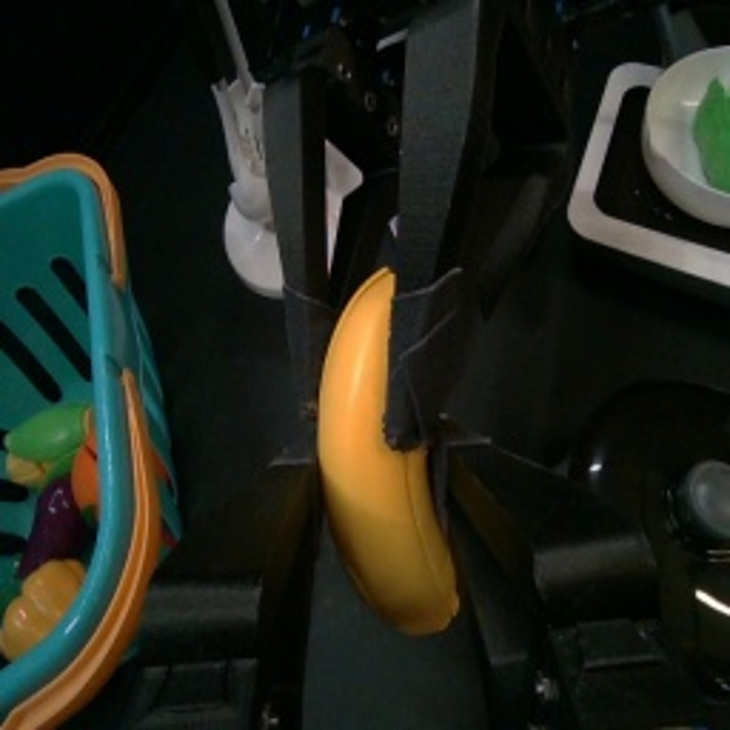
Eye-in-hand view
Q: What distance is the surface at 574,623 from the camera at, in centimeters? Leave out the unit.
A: 7.1
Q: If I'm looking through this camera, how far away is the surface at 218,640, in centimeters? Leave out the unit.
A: 6.9
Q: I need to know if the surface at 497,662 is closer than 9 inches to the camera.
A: Yes.
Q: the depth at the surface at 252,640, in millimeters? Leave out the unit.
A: 69
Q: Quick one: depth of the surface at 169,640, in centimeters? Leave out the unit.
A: 6.9
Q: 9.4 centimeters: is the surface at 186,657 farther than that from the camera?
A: No.
